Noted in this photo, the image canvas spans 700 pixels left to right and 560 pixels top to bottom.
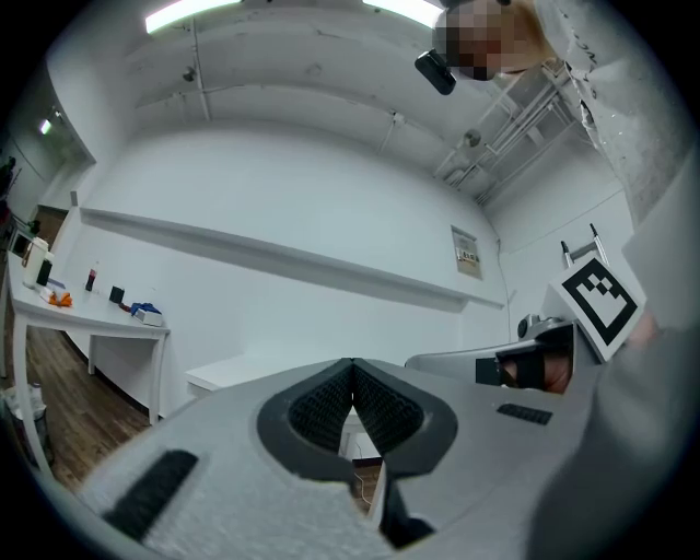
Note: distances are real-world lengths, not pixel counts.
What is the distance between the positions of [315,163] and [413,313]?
160.7 centimetres

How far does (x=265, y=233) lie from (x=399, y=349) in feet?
4.161

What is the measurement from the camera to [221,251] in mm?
1035

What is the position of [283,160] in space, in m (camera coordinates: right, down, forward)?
(-0.606, -1.081, 1.270)

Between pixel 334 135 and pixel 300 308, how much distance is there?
200.0 cm

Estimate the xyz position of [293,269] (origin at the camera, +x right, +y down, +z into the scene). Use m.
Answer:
(-0.402, -0.058, 1.144)

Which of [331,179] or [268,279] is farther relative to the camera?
[331,179]

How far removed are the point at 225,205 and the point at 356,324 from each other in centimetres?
129.8

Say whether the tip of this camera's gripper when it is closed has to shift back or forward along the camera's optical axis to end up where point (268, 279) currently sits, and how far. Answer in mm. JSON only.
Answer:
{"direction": "forward", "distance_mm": 966}

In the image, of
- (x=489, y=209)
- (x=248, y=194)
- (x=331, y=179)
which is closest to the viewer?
(x=248, y=194)

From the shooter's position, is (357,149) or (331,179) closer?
(331,179)

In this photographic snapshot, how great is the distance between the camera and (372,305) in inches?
47.96

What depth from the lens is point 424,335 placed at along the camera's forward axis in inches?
49.46

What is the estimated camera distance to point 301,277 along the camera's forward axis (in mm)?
1143

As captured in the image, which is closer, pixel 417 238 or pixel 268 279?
pixel 268 279

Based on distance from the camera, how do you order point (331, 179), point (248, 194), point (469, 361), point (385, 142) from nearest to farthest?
point (469, 361) < point (248, 194) < point (331, 179) < point (385, 142)

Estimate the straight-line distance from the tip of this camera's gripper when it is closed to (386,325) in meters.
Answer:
1.163

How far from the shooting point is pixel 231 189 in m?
1.040

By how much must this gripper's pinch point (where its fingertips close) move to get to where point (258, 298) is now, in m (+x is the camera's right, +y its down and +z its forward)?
(-0.618, 0.083, 0.909)

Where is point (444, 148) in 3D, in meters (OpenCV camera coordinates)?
(1.151, -1.579, 1.538)

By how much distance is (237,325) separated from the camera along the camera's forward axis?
0.927m

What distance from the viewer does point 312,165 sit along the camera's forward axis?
1.326 metres

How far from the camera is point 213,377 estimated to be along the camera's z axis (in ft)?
1.307

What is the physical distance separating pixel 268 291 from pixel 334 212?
0.745 meters

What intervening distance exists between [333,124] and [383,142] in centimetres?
63.9

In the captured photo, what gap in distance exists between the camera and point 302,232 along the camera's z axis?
1.077 metres

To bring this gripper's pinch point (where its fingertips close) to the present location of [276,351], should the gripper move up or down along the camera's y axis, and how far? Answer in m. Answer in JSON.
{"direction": "down", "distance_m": 0.417}
